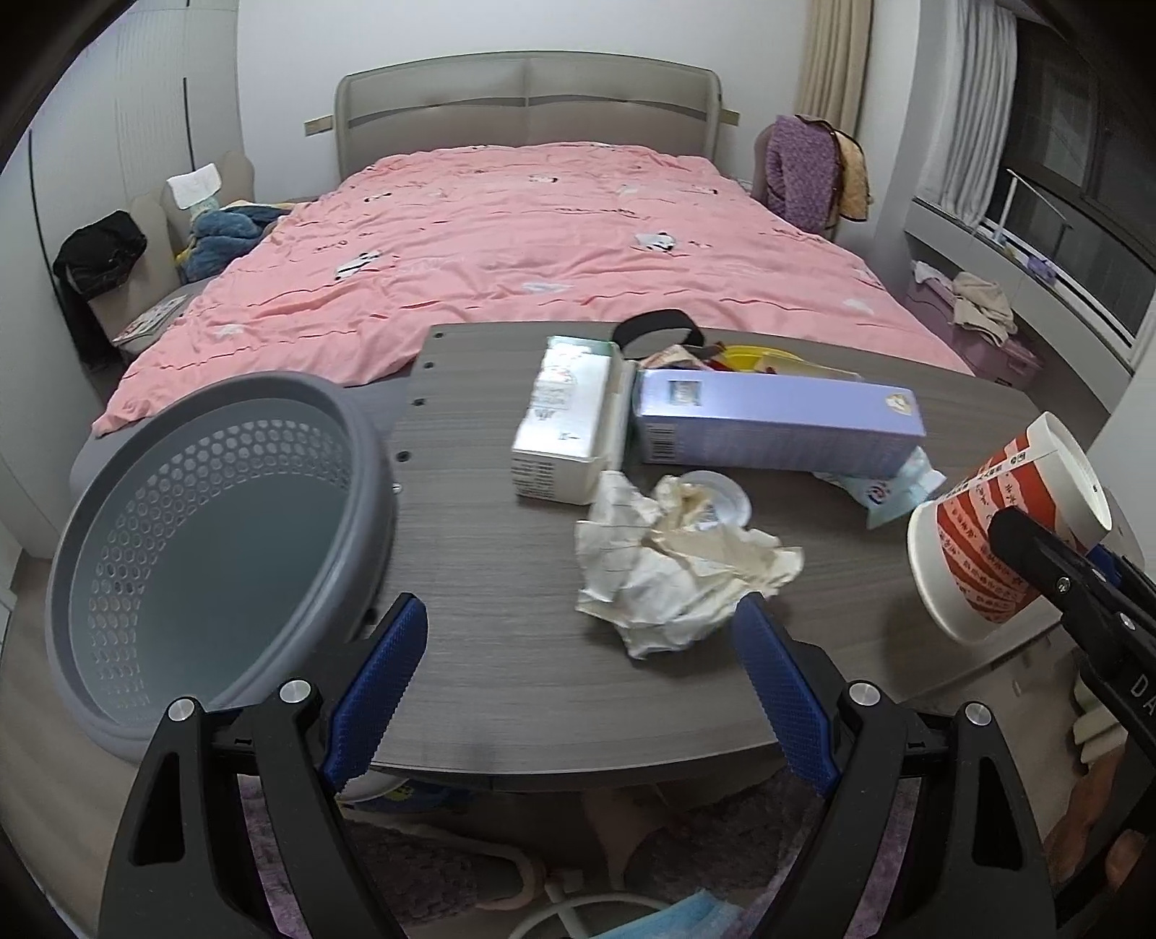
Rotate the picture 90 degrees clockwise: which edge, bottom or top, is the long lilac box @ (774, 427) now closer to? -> Bottom
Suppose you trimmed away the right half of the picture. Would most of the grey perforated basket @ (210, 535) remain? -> Yes
